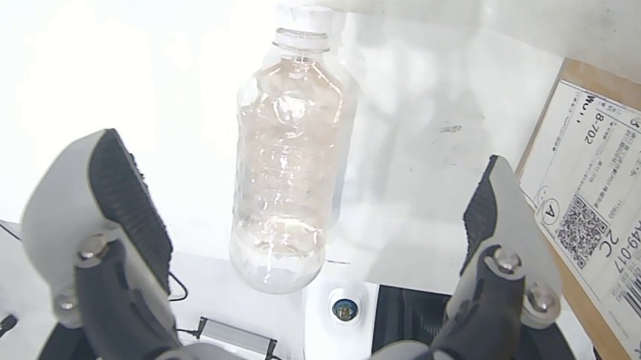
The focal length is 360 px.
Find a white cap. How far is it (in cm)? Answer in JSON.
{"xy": [307, 18], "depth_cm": 17.8}
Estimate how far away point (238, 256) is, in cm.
23.1
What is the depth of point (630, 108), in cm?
15.1
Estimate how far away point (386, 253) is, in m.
0.287
